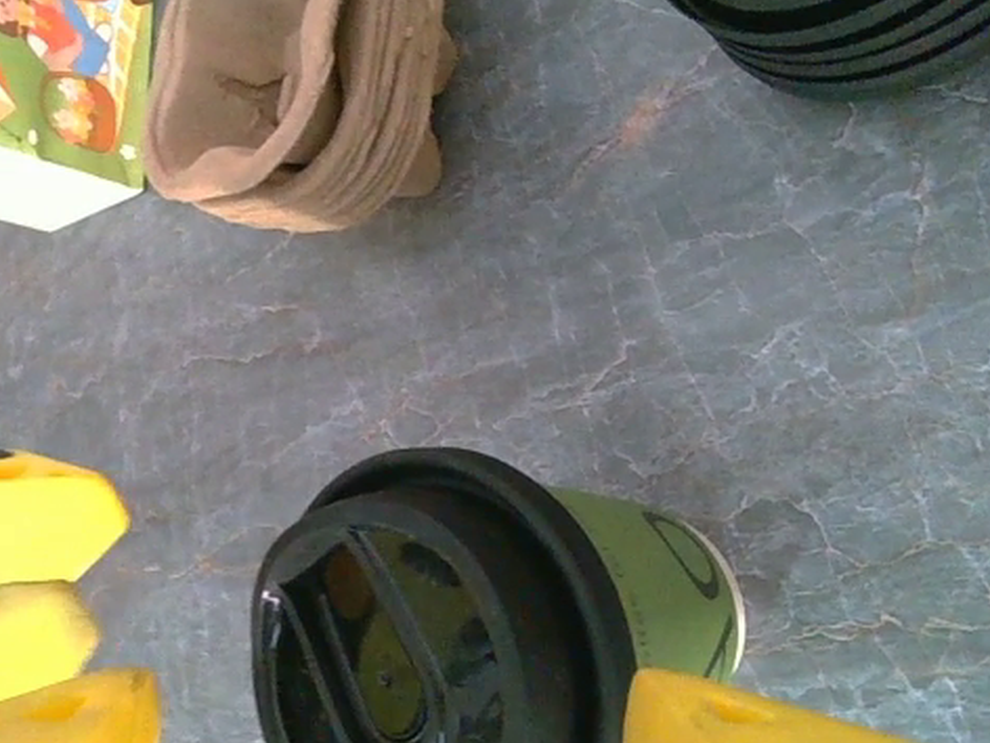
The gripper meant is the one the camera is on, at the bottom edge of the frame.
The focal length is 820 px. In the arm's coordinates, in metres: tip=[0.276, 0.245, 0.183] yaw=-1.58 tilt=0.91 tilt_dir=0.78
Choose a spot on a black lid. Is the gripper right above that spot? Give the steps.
Black lid: at (441, 695)
Going straight down, the gripper lands at: (637, 646)
Offset right in the picture ≈ -0.028 m
Offset up in the picture ≈ -0.009 m
Picture right, in the arm's axes = (cos(yaw), sin(yaw)) = (cos(-1.58), sin(-1.58)) = (-0.009, -1.000)
Picture up, in the arm's axes = (-sin(yaw), cos(yaw)) = (1.000, -0.009)
Move = offset right · picture right + offset up · picture up = -0.028 · (-0.009, -1.000) + (-0.009) · (1.000, -0.009) = (-0.009, 0.028) m
Goal = tip + move = (0.276, 0.245) + (-0.009, 0.028) = (0.267, 0.273) m
Distance to move = √((-0.009)² + 0.028²) = 0.029 m
Lined up (within 0.02 m)? 0.029 ≥ 0.02, so no
